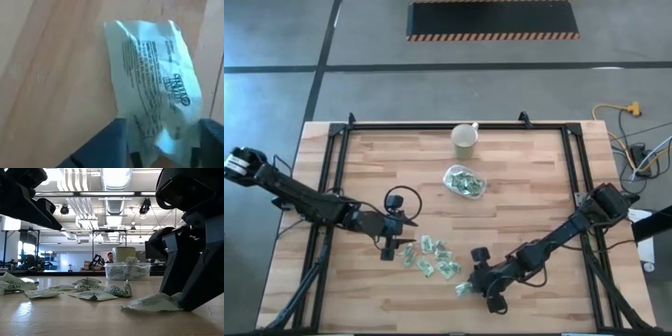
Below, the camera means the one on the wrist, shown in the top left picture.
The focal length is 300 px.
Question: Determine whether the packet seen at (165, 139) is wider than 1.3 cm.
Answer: Yes

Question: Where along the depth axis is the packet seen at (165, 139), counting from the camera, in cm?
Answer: Approximately 10.1 cm

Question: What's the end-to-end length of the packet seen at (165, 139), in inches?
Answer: Approximately 2.1 in

